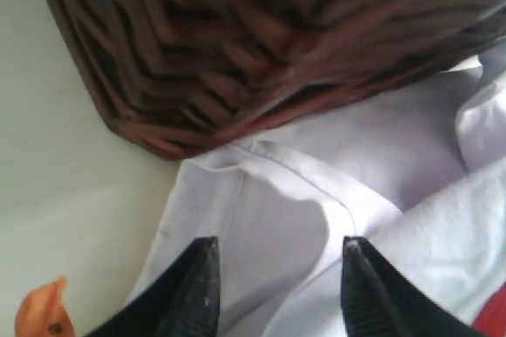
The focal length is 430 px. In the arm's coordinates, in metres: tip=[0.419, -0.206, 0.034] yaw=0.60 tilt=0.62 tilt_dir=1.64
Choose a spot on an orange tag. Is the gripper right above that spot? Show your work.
Orange tag: at (44, 325)
Where the gripper would land: (245, 258)
Offset right in the image ≈ -0.058 m
Offset up in the image ≈ -0.012 m
Image right, in the arm's axes = (cos(yaw), sin(yaw)) = (cos(0.60), sin(0.60)) = (0.825, 0.565)
Image up, in the arm's axes = (-sin(yaw), cos(yaw)) = (-0.565, 0.825)
Move = offset right × image right + offset up × image up = -0.058 × (0.825, 0.565) + (-0.012) × (-0.565, 0.825) = (-0.041, -0.043) m
Goal = tip + move = (0.419, -0.206) + (-0.041, -0.043) = (0.378, -0.249) m
Distance to move = √((-0.041)² + (-0.043)²) = 0.059 m
Lined up (within 0.02 m)? 0.059 ≥ 0.02, so no
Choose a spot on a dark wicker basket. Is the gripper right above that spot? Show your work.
Dark wicker basket: at (198, 56)
Where the gripper would land: (245, 258)
Offset right in the image ≈ -0.031 m
Offset up in the image ≈ 0.043 m
Image right, in the arm's axes = (cos(yaw), sin(yaw)) = (cos(0.60), sin(0.60)) = (0.825, 0.565)
Image up, in the arm's axes = (-sin(yaw), cos(yaw)) = (-0.565, 0.825)
Move = offset right × image right + offset up × image up = -0.031 × (0.825, 0.565) + 0.043 × (-0.565, 0.825) = (-0.050, 0.018) m
Goal = tip + move = (0.419, -0.206) + (-0.050, 0.018) = (0.369, -0.188) m
Distance to move = √((-0.050)² + 0.018²) = 0.053 m
Lined up (within 0.02 m)? 0.053 ≥ 0.02, so no
